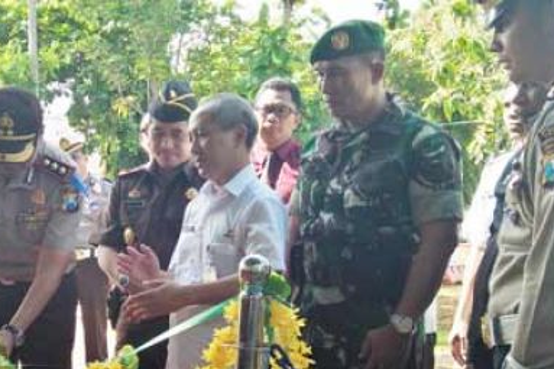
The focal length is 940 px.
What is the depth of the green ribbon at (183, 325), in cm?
270.1
